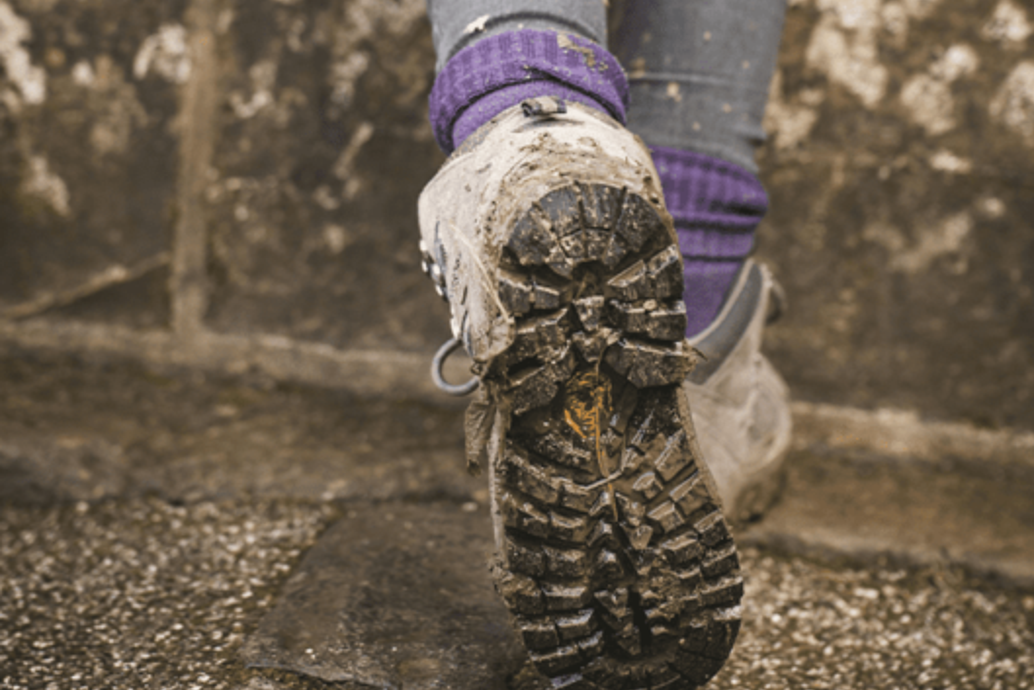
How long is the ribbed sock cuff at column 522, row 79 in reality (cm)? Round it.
Looks like 9 centimetres.

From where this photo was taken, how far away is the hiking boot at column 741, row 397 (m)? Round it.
Estimated at 0.72 metres.

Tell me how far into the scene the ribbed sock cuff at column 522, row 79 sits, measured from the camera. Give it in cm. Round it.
57 centimetres.

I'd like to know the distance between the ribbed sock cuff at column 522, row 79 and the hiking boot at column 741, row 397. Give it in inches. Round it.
~10 inches

